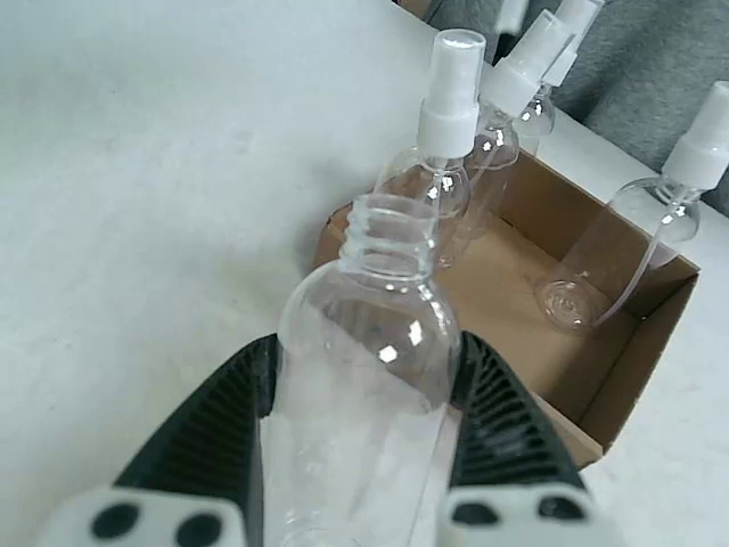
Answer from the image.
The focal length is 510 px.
The distance between the lens and the box near [639, 343] is 278 millimeters.
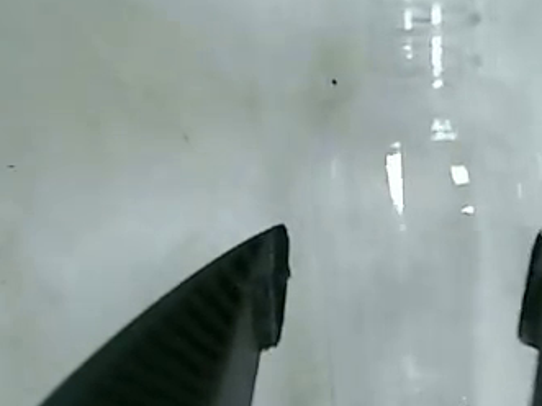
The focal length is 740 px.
The distance between the lens and the point at [429, 205] is 152 millimeters.
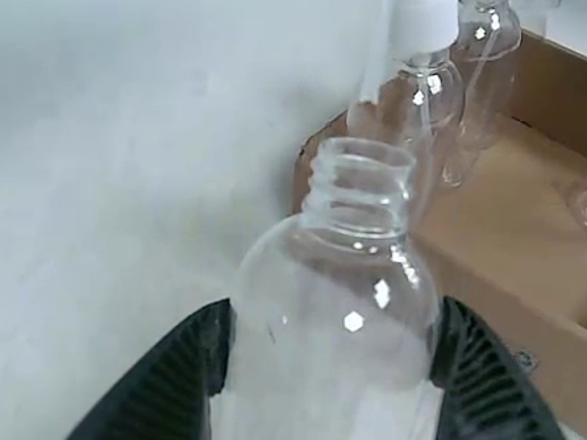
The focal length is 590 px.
The distance between the lens and the point at [142, 106] is 334 millimeters.
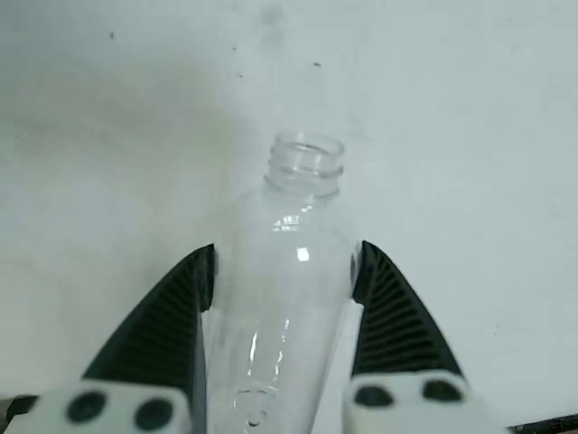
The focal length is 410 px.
The distance between the lens and the point at [138, 193] is 175 millimeters.
